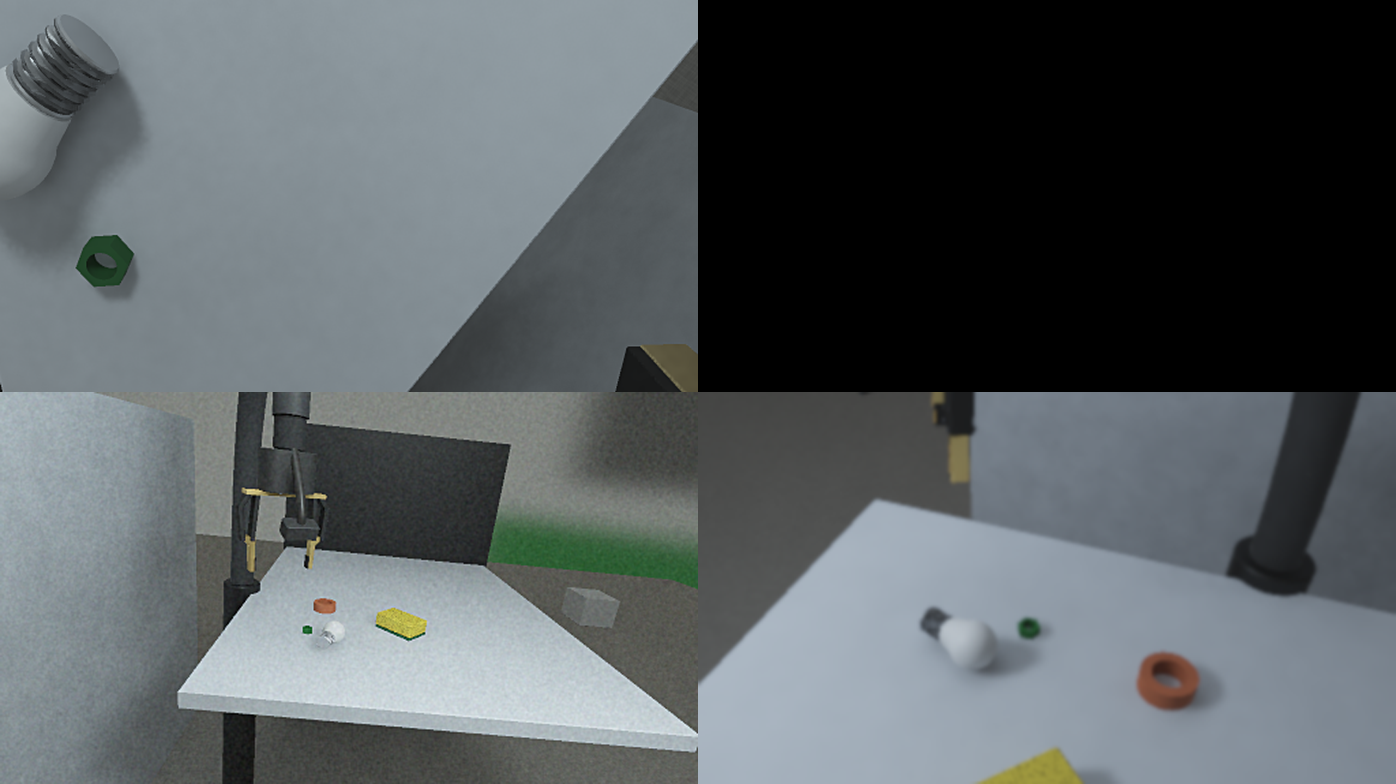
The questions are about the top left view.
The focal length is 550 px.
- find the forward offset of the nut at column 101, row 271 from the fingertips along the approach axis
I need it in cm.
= 15
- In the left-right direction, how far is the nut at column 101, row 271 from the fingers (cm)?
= left: 9
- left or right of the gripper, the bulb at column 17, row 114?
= left
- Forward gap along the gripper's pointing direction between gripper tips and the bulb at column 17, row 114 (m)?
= 0.11
